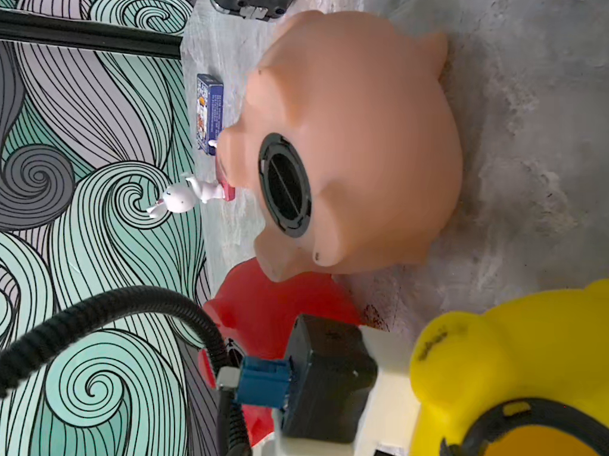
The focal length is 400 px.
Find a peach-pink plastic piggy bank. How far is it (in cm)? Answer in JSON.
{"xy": [343, 144], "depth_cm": 15.1}
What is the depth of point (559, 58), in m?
0.163
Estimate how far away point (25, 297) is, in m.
0.626
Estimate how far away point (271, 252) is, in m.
0.194
